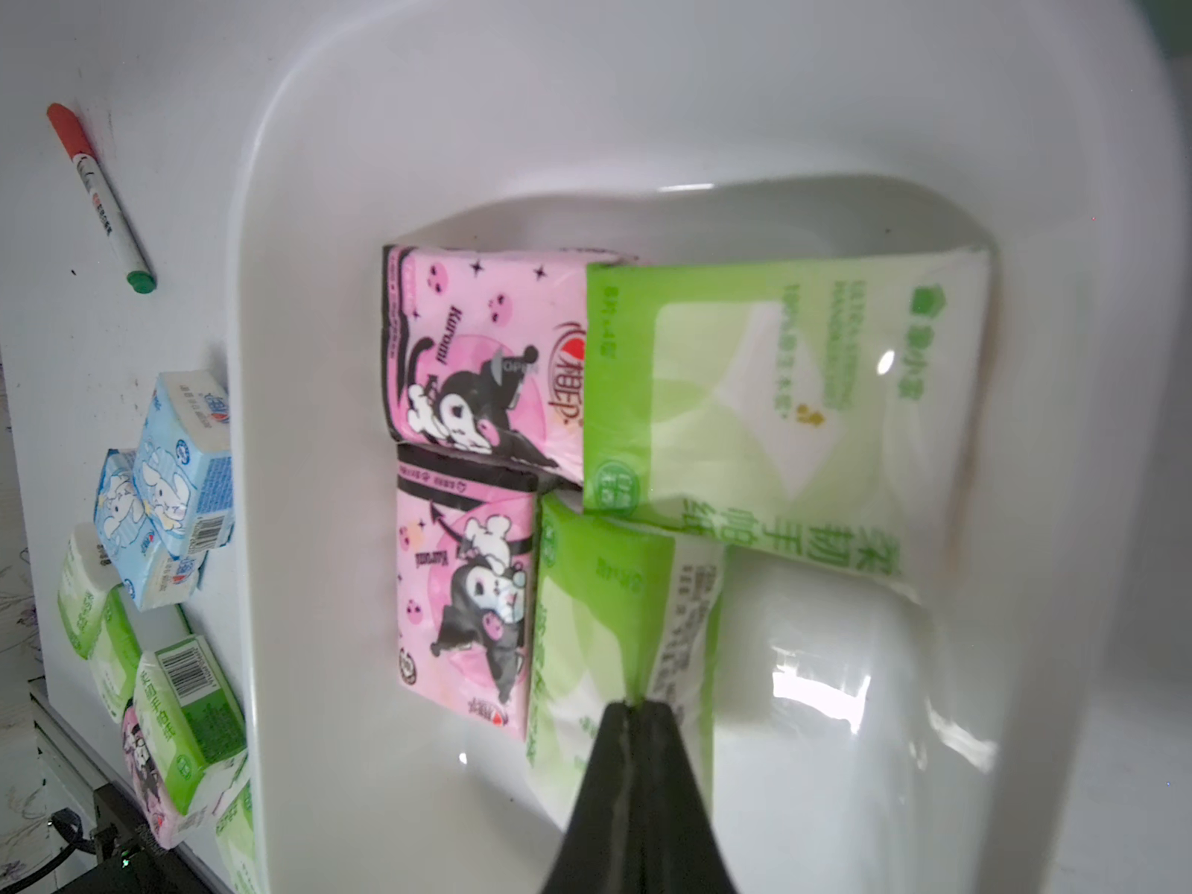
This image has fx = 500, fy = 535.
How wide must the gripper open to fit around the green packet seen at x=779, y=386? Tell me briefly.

Approximately 68 mm.

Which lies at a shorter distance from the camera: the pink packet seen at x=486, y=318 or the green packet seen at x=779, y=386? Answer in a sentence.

The closer one is the green packet.

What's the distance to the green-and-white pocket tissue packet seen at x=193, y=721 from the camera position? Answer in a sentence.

The camera is 273 mm from the green-and-white pocket tissue packet seen at x=193, y=721.

